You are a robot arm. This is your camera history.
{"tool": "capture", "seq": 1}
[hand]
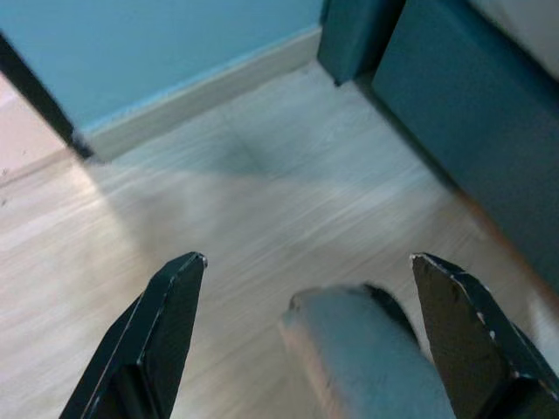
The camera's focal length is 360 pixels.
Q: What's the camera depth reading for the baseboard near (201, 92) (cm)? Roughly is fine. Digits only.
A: 59
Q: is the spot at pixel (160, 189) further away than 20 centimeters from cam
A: yes
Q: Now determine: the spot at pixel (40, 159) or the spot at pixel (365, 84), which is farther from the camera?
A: spot at pixel (365, 84)
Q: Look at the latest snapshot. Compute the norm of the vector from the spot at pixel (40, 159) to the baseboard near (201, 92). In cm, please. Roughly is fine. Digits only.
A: 27
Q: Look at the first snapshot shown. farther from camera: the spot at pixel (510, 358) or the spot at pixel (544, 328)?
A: spot at pixel (544, 328)
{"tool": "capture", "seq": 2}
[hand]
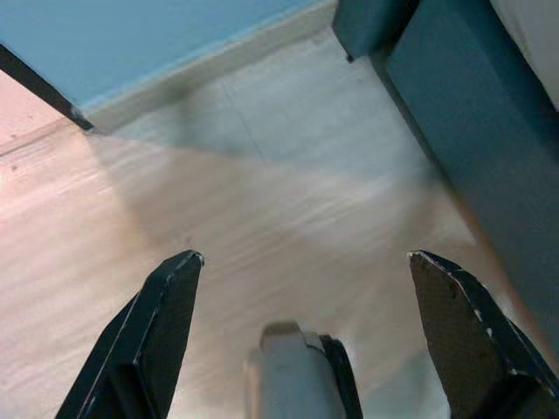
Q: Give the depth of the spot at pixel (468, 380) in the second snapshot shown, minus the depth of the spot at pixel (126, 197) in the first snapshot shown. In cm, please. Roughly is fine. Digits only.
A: -46
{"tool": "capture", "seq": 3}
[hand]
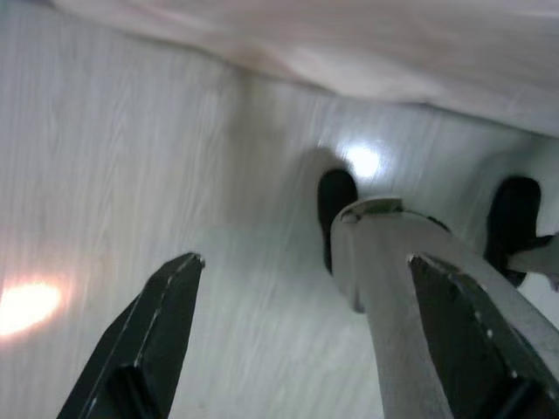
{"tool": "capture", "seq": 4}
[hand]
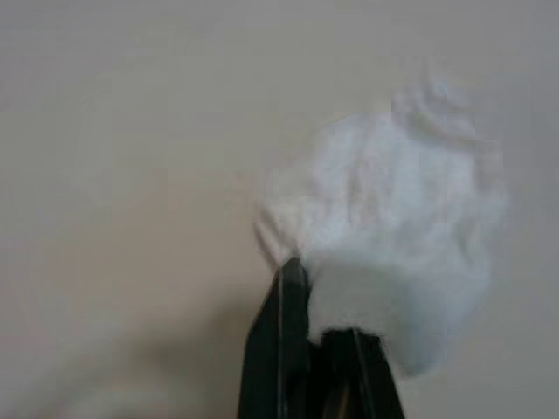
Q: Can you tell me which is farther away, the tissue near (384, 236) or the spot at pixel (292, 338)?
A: tissue near (384, 236)
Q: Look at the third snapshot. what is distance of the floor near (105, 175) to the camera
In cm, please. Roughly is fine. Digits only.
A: 60
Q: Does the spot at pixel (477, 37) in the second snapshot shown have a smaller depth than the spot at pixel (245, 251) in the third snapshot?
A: yes
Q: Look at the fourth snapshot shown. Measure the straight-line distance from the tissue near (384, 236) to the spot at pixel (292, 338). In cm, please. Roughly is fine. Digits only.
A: 5
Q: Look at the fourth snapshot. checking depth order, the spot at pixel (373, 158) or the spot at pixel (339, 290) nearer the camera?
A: spot at pixel (339, 290)
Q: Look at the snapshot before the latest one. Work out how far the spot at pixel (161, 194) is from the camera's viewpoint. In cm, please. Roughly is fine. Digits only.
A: 60
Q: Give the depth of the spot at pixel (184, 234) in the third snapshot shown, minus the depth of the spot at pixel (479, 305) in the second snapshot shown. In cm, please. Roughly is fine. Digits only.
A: 54
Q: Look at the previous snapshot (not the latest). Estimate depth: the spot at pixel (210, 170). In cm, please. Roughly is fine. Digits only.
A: 59
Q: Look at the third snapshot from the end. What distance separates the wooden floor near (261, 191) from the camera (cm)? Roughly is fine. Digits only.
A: 57
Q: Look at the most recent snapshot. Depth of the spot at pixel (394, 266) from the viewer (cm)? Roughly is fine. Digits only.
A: 10
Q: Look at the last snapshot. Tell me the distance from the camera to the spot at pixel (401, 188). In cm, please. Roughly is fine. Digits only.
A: 12
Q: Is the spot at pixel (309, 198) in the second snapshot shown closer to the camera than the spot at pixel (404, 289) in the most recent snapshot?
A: no
